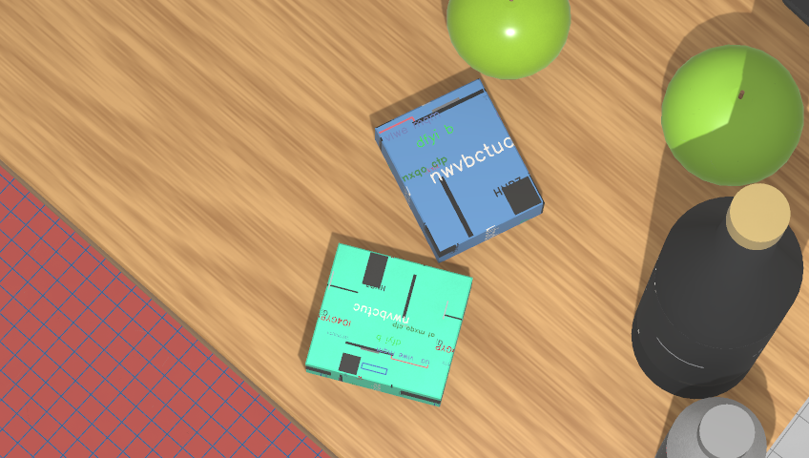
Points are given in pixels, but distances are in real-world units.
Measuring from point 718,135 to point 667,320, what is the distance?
15.2cm

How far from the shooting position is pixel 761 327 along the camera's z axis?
1542 mm

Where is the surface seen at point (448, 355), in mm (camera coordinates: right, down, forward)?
(26, 74, 1700)

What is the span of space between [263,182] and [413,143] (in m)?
0.10

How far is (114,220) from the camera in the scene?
5.728 ft

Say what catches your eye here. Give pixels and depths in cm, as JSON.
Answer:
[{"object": "box", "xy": [459, 170], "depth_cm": 172.8}]

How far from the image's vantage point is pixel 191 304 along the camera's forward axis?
1734mm

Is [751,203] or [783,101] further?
[783,101]

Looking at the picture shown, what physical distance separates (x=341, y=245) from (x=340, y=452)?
0.400 ft

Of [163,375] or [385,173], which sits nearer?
[385,173]

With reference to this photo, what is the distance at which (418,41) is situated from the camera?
1775mm

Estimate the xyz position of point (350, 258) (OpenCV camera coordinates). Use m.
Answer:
(-0.032, 0.017, 1.713)

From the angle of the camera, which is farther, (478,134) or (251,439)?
(251,439)

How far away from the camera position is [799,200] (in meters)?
1.75

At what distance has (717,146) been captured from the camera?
66.56 inches

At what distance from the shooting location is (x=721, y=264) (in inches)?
59.07

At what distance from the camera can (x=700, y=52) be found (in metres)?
1.72

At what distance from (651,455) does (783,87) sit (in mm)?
230
